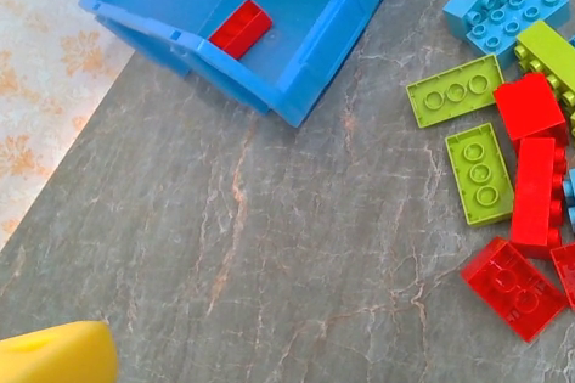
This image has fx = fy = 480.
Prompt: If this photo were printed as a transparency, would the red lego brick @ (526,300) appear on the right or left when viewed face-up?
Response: right

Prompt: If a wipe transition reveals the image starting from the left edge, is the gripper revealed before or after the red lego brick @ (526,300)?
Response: before

